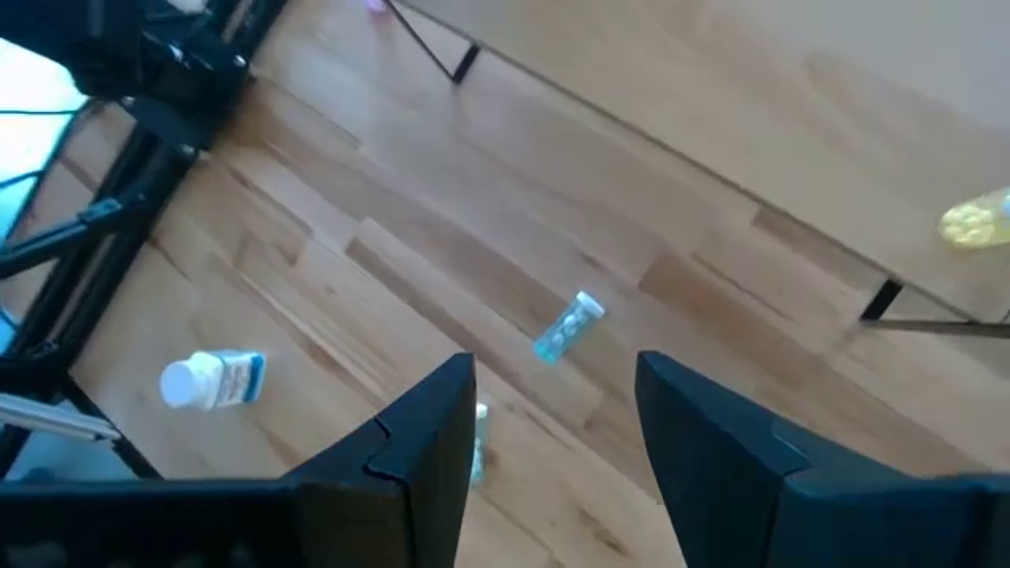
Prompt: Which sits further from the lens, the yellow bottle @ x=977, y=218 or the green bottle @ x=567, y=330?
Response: It would be the green bottle.

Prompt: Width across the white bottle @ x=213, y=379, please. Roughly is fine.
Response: Best guess: 52 millimeters.

